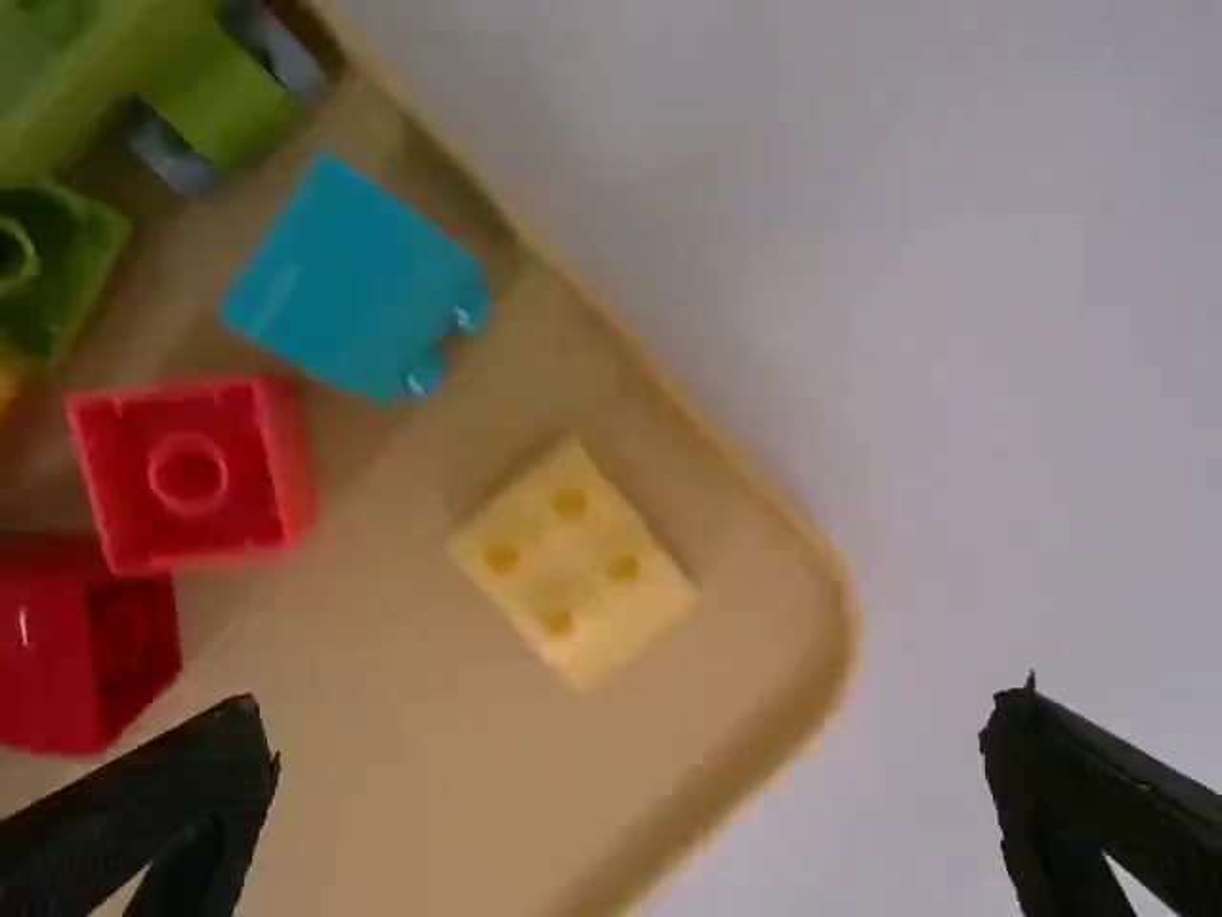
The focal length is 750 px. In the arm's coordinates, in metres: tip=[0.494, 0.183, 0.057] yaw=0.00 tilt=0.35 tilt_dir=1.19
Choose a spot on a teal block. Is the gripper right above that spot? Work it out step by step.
Teal block: at (354, 279)
Spot straight below the gripper: (592, 602)
Gap right in the picture ~ -0.040 m
Gap up in the picture ~ 0.062 m
Picture right, in the arm's axes = (cos(yaw), sin(yaw)) = (cos(0.00), sin(0.00)) = (1.000, 0.000)
Picture up, in the arm's axes = (-sin(yaw), cos(yaw)) = (0.000, 1.000)
Move = gap right * picture right + gap up * picture up = -0.040 * (1.000, 0.000) + 0.062 * (0.000, 1.000) = (-0.040, 0.062) m
Target = tip + move = (0.494, 0.183) + (-0.040, 0.062) = (0.454, 0.245) m
Length of the move = sqrt((-0.040)**2 + 0.062**2) = 0.074 m
Lined up (within 0.02 m)? 0.074 >= 0.02, so no
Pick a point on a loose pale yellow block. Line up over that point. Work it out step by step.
Loose pale yellow block: at (573, 564)
Spot straight below the gripper: (592, 602)
Gap right in the picture ~ -0.004 m
Gap up in the picture ~ 0.008 m
Picture right, in the arm's axes = (cos(yaw), sin(yaw)) = (cos(0.00), sin(0.00)) = (1.000, 0.000)
Picture up, in the arm's axes = (-sin(yaw), cos(yaw)) = (0.000, 1.000)
Move = gap right * picture right + gap up * picture up = -0.004 * (1.000, 0.000) + 0.008 * (0.000, 1.000) = (-0.004, 0.008) m
Target = tip + move = (0.494, 0.183) + (-0.004, 0.008) = (0.490, 0.191) m
Length of the move = sqrt((-0.004)**2 + 0.008**2) = 0.009 m
Already lined up (within 0.02 m)? 0.009 < 0.02, so yes
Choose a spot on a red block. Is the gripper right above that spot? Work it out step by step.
Red block: at (189, 478)
Spot straight below the gripper: (592, 602)
Gap right in the picture ~ -0.073 m
Gap up in the picture ~ 0.028 m
Picture right, in the arm's axes = (cos(yaw), sin(yaw)) = (cos(0.00), sin(0.00)) = (1.000, 0.000)
Picture up, in the arm's axes = (-sin(yaw), cos(yaw)) = (0.000, 1.000)
Move = gap right * picture right + gap up * picture up = -0.073 * (1.000, 0.000) + 0.028 * (0.000, 1.000) = (-0.073, 0.028) m
Target = tip + move = (0.494, 0.183) + (-0.073, 0.028) = (0.421, 0.211) m
Length of the move = sqrt((-0.073)**2 + 0.028**2) = 0.078 m
Lined up (within 0.02 m)? 0.078 >= 0.02, so no
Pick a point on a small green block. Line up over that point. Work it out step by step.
Small green block: at (56, 287)
Spot straight below the gripper: (592, 602)
Gap right in the picture ~ -0.096 m
Gap up in the picture ~ 0.063 m
Picture right, in the arm's axes = (cos(yaw), sin(yaw)) = (cos(0.00), sin(0.00)) = (1.000, 0.000)
Picture up, in the arm's axes = (-sin(yaw), cos(yaw)) = (0.000, 1.000)
Move = gap right * picture right + gap up * picture up = -0.096 * (1.000, 0.000) + 0.063 * (0.000, 1.000) = (-0.096, 0.063) m
Target = tip + move = (0.494, 0.183) + (-0.096, 0.063) = (0.398, 0.246) m
Length of the move = sqrt((-0.096)**2 + 0.063**2) = 0.115 m
Already lined up (within 0.02 m)? 0.115 >= 0.02, so no
